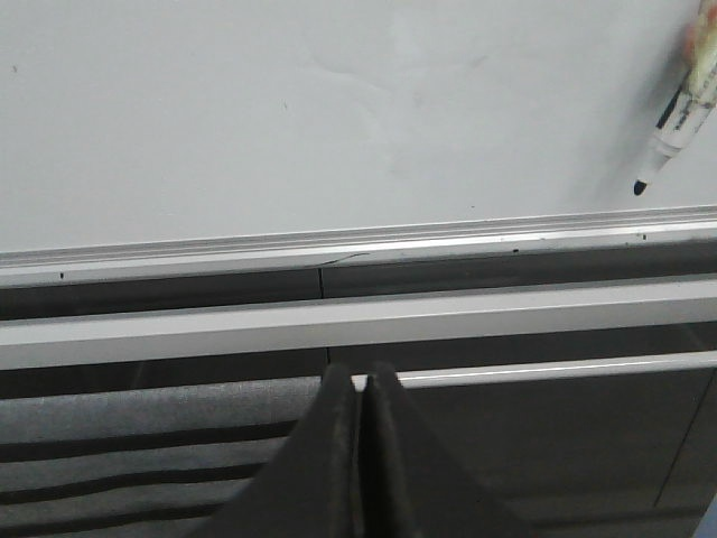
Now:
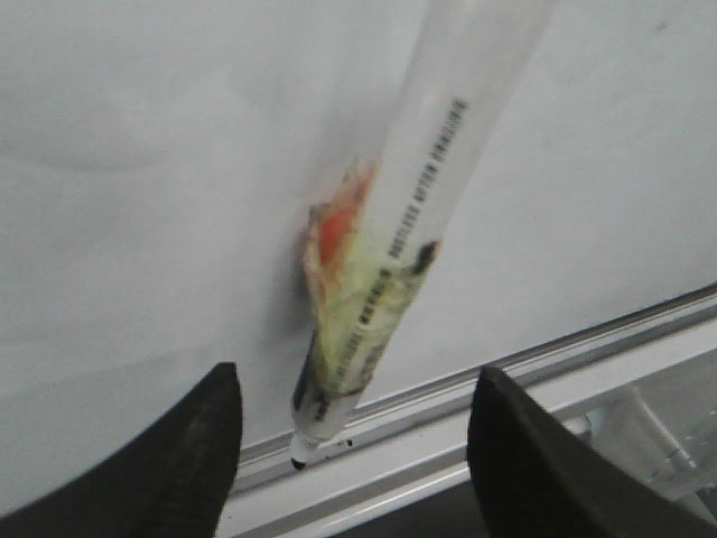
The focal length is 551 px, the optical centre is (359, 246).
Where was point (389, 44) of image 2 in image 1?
out of view
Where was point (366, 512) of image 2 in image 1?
[611, 368]
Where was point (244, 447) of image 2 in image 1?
[577, 213]
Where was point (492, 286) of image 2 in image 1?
out of view
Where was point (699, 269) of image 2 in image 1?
out of view
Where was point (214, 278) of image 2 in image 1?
[632, 39]
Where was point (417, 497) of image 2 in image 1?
[654, 370]
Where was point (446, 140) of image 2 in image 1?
out of view
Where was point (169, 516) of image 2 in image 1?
on the gripper
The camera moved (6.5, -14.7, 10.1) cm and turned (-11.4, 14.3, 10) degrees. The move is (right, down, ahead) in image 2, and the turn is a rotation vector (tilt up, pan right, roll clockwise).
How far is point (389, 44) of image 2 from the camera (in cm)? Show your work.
In image 1: out of view, so can't triangulate
Depth by eye ≈ 9.4 cm
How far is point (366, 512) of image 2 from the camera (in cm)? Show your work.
In image 1: (611, 368)
Lens distortion: small
With the camera's turn undone = (611, 368) rotated by (11.4, -14.3, -10) degrees = (463, 222)
Disparity in y = 222 − 512 = -290 px
Pixels from centre = 222 − 246 = -24 px
Depth = (focal length × move down − pixels from centre × move ahead) / disparity = (551 × (-14.7) − (-24) × 10.1) / (-290) = (-8099.7 − (-242.4)) / (-290) = -7857.3 / (-290) = 27.1 cm
